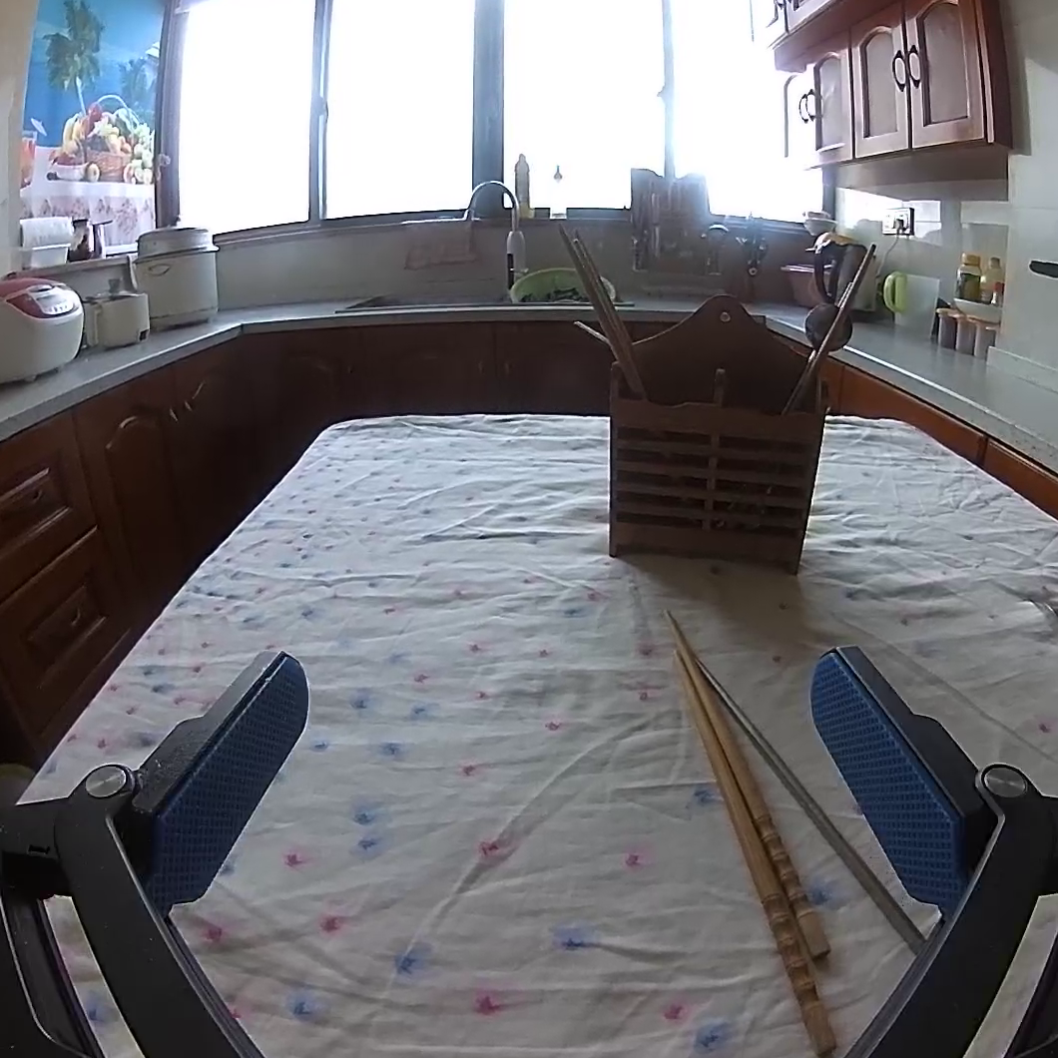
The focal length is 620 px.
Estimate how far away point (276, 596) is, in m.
0.383
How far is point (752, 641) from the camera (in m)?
0.344
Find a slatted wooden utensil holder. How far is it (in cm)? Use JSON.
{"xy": [713, 475], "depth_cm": 41.2}
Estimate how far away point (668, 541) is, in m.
0.440
